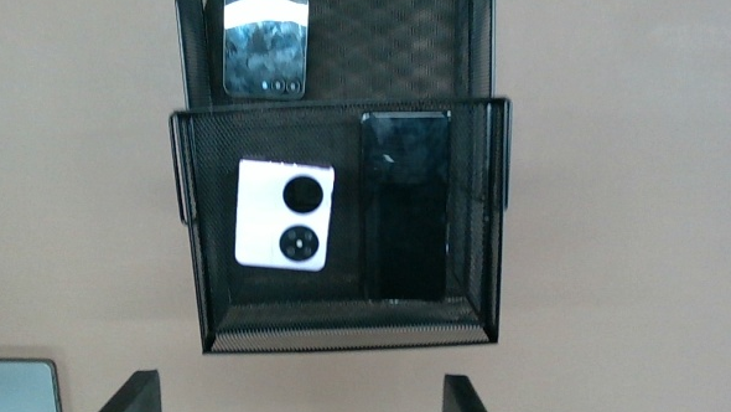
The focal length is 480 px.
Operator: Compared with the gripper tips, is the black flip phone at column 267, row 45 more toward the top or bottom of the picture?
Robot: Top.
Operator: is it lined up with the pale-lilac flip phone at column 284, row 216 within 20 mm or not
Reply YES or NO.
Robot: NO.
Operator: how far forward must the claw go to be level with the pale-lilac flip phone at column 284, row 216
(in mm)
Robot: 223 mm.
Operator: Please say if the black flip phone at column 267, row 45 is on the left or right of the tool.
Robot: Left.
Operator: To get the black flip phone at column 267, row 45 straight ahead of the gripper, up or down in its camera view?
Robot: Up.
